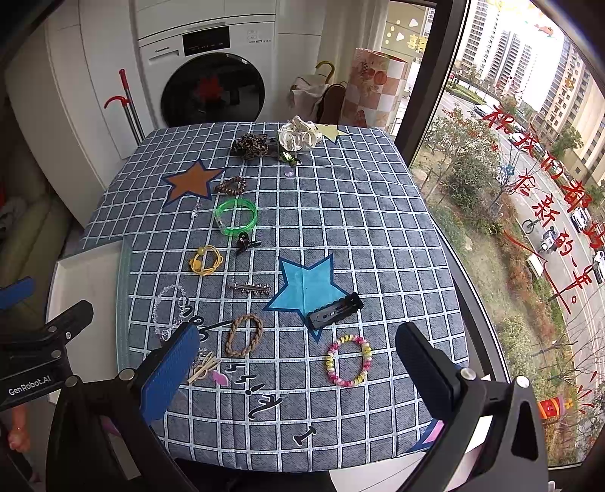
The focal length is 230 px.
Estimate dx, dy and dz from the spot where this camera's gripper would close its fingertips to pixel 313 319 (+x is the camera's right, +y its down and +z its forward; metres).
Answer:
(0.022, 0.048, 0.183)

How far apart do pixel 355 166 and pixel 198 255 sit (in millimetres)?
390

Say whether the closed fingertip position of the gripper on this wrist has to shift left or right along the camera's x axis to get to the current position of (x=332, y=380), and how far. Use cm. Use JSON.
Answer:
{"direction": "right", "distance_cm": 4.7}

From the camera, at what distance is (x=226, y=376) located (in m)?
0.270

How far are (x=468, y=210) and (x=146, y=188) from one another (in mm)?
1203

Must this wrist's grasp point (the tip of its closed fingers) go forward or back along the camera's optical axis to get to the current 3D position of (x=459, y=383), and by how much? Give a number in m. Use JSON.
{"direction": "back", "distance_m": 0.071}

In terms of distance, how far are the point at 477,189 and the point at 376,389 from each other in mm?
951

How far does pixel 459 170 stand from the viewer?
0.784m

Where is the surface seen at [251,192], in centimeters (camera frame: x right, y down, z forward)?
(-8.6, -12.6, 43.3)

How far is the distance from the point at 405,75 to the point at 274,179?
0.598 meters

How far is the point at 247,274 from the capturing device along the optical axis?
34.8 cm

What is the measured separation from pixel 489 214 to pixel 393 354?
89.4cm

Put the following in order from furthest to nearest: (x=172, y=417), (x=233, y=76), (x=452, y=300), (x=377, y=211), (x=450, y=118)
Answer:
1. (x=233, y=76)
2. (x=450, y=118)
3. (x=377, y=211)
4. (x=452, y=300)
5. (x=172, y=417)

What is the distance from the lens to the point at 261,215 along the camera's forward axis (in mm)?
409

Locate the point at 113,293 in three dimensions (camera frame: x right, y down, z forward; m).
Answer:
(-0.313, 0.060, 0.306)

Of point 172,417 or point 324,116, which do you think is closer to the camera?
point 172,417

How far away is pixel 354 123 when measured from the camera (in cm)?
70.6

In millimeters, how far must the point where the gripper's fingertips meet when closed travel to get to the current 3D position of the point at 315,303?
206

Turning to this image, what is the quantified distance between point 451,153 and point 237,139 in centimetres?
87.6

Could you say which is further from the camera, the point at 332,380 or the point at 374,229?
the point at 374,229

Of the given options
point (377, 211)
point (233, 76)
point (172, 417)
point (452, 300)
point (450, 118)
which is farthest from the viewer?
point (233, 76)

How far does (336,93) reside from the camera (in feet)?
2.357

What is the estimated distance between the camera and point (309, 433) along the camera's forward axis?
9.31 inches

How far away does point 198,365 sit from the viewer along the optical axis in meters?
0.272

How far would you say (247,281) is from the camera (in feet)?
1.122

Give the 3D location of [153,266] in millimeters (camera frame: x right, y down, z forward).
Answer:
(-243, 14, 343)
